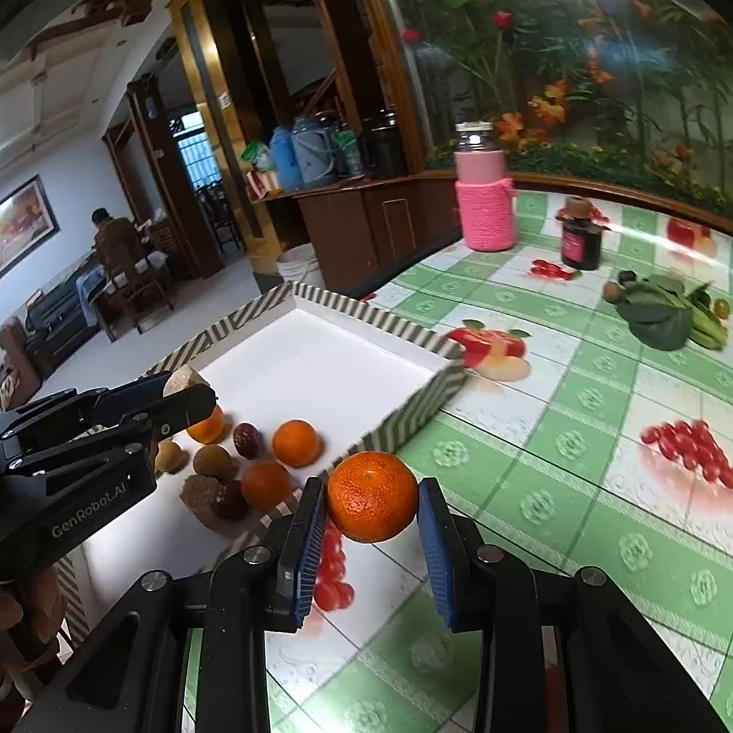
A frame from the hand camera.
Q1. Does the pink bottle located at column 486, row 191 miss out on being the less distant of it and the small orange located at column 373, row 492 from the lens?
A1. yes

Q2. Where should a robot be, left or right of the pink bottle located at column 486, row 191, to push it away from the side edge of the picture it's nearest?
A2. right

Q3. Sweeping your eyes right to left across the picture, which one do you see second, the pink bottle located at column 486, row 191 or the small orange located at column 373, row 492?
A3. the small orange

Q4. A helper must lay a rope straight from the camera to one object. Which requires the shortest rope, the small orange located at column 373, row 492 or the pink bottle located at column 486, row 191?
A4. the small orange

